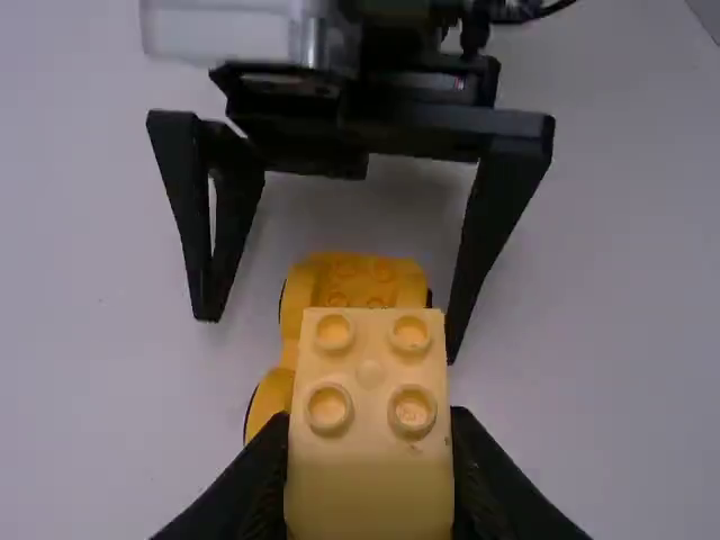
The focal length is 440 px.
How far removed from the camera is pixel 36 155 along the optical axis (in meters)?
0.250

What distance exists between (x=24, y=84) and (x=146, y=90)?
0.082 meters

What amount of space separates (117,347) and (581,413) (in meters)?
0.200

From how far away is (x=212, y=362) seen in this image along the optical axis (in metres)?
0.191

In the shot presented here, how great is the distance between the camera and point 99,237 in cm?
22.2

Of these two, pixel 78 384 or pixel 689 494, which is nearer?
pixel 689 494

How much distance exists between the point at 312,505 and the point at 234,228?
135mm

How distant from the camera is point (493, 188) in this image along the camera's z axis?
0.138 meters

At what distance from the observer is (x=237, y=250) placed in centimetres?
19.1

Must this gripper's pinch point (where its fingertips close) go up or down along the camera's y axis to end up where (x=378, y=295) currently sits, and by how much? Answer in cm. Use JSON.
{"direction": "up", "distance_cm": 2.6}

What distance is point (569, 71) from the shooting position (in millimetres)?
265

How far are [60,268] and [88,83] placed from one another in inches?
5.35

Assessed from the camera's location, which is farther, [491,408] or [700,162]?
[700,162]

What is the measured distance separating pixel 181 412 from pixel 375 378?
0.128m

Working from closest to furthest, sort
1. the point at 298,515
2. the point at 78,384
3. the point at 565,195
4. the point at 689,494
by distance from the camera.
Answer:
the point at 298,515 → the point at 689,494 → the point at 78,384 → the point at 565,195

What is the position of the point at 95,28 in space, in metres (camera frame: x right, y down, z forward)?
(-0.191, -0.171, 0.302)

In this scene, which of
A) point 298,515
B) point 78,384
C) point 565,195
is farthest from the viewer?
point 565,195

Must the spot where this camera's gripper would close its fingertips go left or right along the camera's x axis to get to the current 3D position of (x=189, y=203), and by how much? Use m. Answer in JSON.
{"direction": "left", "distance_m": 0.066}

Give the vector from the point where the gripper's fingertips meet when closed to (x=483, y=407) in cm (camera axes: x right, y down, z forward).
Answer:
(4.6, 2.0, 8.3)

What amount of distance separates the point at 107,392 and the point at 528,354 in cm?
18.0

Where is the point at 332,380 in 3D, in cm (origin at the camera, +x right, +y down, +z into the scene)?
(-0.7, 2.1, 8.8)

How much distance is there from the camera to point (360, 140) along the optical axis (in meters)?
0.162

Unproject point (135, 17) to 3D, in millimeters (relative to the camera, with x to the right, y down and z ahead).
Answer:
(-165, -181, 306)

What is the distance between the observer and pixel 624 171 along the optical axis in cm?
22.9

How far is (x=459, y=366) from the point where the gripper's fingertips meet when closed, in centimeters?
9.9

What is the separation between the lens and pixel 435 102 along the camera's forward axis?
0.138 metres
